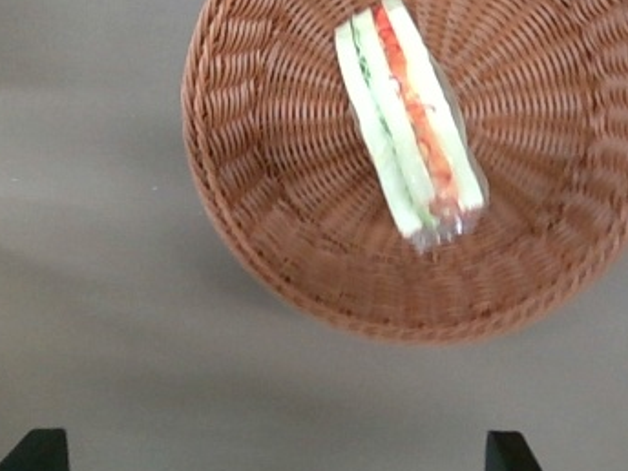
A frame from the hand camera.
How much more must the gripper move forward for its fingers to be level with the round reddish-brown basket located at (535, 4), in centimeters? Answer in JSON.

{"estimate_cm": 29.7}

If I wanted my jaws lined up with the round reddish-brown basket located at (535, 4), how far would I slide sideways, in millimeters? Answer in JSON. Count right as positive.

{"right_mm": 137}

